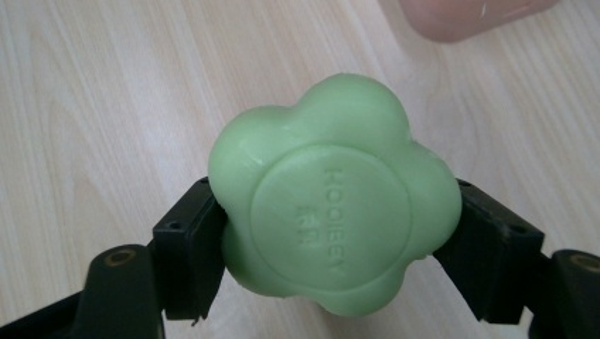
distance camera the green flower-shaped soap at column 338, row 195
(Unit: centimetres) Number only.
6.7
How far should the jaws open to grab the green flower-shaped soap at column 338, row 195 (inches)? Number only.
2.2
